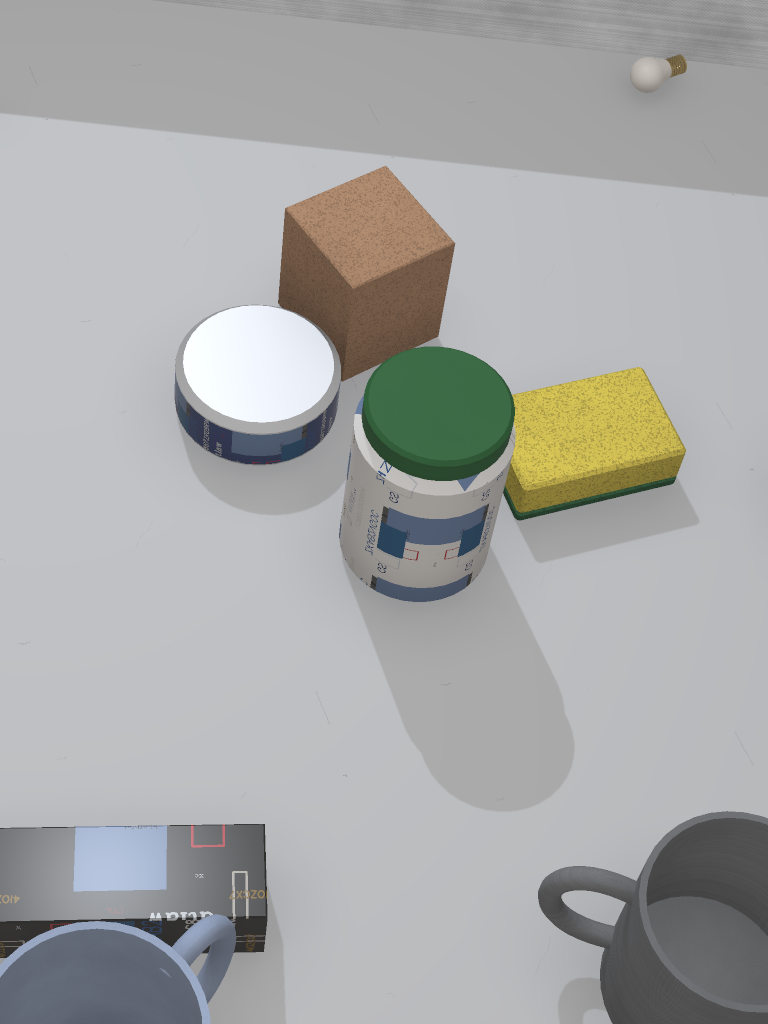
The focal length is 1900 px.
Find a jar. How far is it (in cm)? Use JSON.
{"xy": [426, 473], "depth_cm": 84.9}
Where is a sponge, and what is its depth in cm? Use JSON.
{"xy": [589, 444], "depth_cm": 96.7}
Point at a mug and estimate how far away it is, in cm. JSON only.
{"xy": [115, 975], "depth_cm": 74.5}
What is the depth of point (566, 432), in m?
0.970
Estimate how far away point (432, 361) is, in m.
0.875
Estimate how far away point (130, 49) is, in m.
1.144
